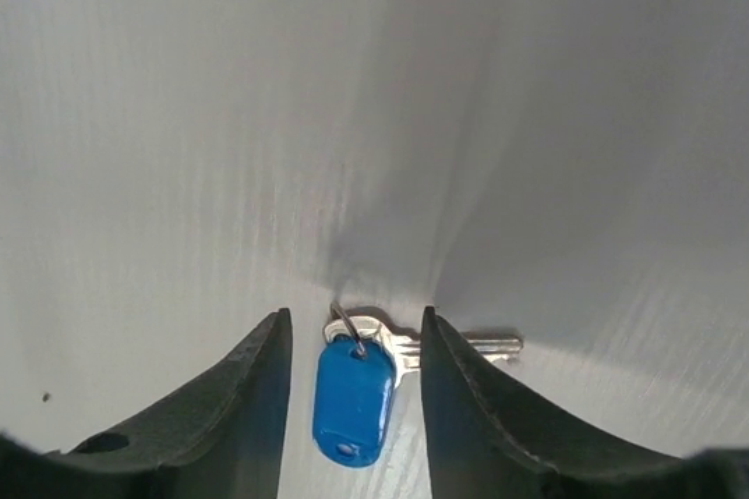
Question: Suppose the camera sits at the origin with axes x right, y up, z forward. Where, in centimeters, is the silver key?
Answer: (3.6, -2.2, 15.4)

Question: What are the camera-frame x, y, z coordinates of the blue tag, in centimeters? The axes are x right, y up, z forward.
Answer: (-0.2, -3.5, 16.9)

